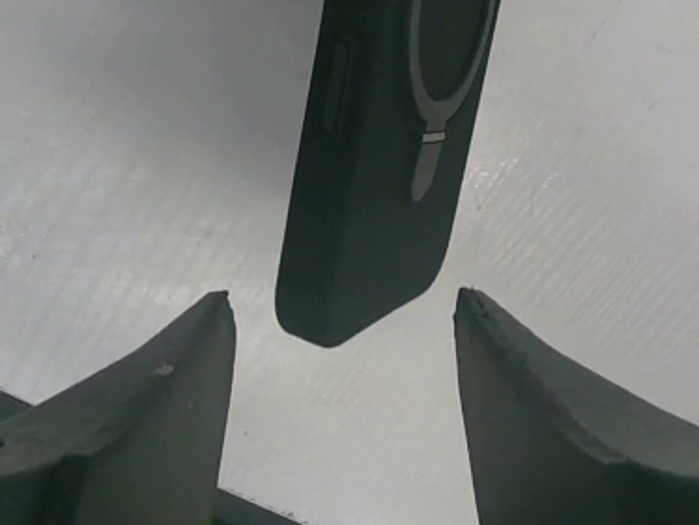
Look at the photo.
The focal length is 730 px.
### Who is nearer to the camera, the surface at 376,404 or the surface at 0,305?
The surface at 0,305.

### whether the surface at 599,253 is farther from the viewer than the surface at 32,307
Yes.

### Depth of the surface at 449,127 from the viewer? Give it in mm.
Approx. 174 mm.

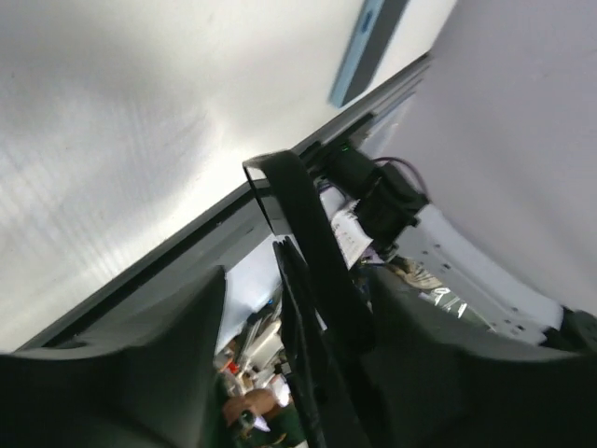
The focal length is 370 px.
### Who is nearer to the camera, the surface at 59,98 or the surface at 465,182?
The surface at 59,98.

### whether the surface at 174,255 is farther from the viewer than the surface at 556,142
No.

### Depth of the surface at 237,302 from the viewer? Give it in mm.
Approx. 662 mm.

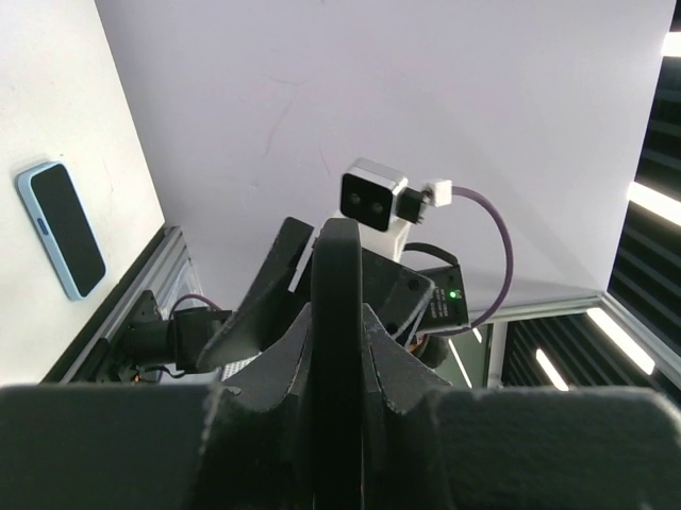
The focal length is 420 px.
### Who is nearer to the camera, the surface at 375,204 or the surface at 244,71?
The surface at 375,204.

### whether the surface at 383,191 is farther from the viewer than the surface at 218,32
No.

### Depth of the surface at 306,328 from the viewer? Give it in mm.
Approx. 113 mm.

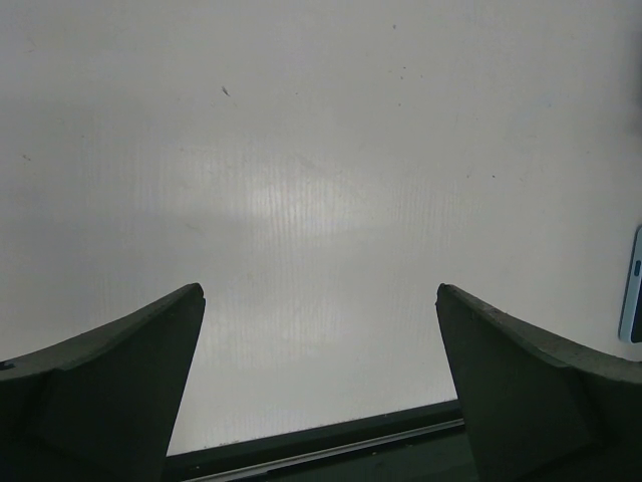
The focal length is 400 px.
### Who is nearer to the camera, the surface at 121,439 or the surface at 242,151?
The surface at 121,439.

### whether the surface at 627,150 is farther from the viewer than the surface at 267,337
Yes.

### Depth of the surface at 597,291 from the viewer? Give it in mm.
Approx. 459 mm.

